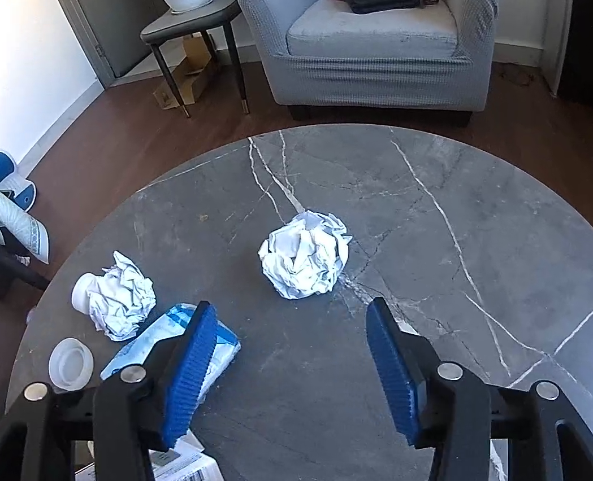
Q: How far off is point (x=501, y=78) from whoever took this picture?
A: Roughly 44.4 inches
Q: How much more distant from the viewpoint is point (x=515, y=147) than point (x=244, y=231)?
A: Roughly 25.7 inches
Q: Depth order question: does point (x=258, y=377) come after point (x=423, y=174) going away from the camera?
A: No
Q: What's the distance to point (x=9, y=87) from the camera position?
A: Roughly 51.2 inches
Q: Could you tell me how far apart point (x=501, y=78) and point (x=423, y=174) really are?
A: Roughly 51.3 inches
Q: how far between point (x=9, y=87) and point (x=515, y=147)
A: Roughly 94.5 inches
